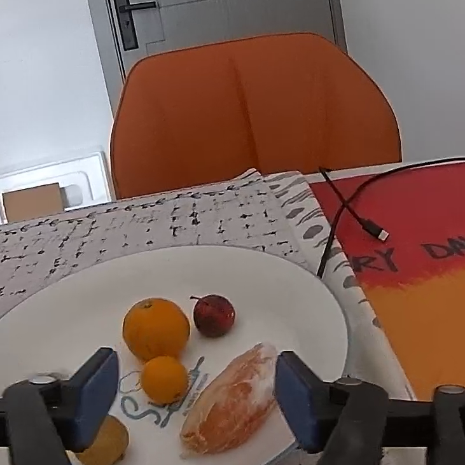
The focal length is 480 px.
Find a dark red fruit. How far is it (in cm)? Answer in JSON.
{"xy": [214, 314], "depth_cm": 27.5}
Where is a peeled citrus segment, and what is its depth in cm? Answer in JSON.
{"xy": [230, 408], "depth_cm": 20.3}
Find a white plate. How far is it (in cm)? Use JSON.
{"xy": [315, 329], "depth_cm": 23.3}
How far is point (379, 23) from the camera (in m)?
1.272
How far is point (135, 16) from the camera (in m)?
1.541
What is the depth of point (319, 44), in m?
0.775
